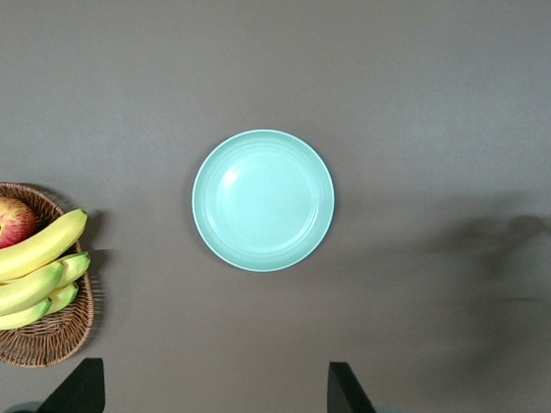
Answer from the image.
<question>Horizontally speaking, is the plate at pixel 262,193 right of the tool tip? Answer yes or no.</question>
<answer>yes</answer>
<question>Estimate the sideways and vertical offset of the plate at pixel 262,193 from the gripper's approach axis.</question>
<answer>right: 4.1 cm, up: 9.4 cm</answer>
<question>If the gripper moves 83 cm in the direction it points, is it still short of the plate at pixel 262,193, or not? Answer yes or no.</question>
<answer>no</answer>
